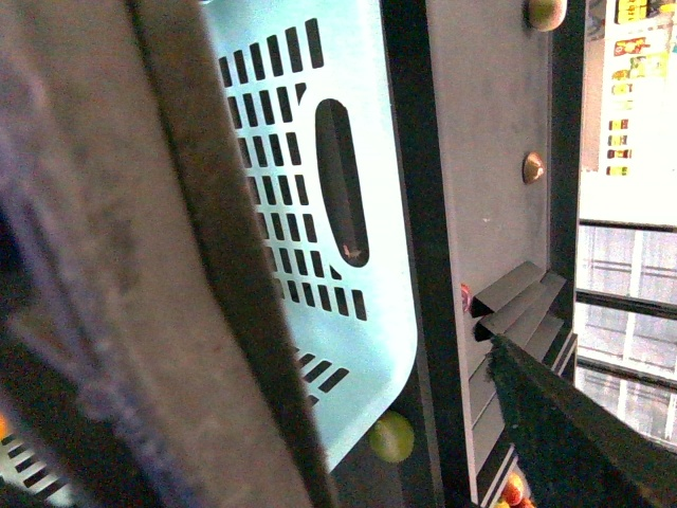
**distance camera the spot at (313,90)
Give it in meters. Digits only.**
0.241

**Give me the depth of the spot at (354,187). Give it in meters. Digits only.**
0.264

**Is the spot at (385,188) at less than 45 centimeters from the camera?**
yes

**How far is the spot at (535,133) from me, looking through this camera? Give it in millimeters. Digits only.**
1018

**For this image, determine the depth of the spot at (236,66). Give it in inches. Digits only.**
10.4

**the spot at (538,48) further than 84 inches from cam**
no

